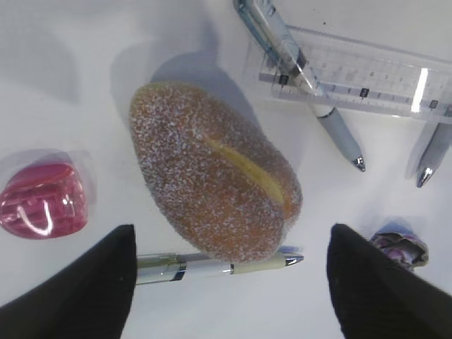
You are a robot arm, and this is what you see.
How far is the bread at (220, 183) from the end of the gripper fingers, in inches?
1.2 inches.

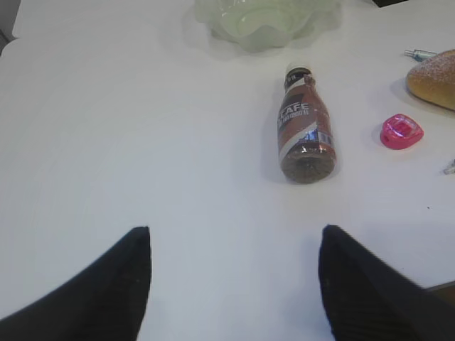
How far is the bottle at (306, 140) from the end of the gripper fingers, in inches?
9.6 inches.

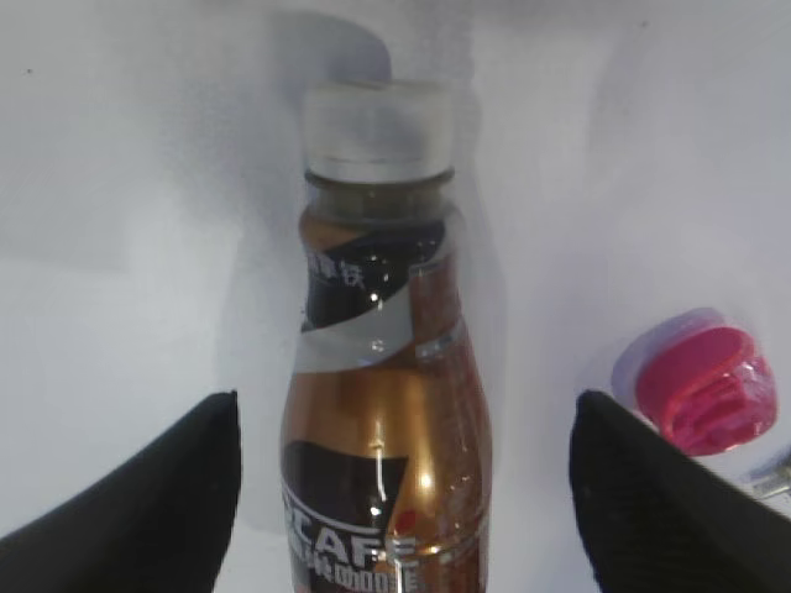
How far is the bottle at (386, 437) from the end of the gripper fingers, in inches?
0.6 inches.

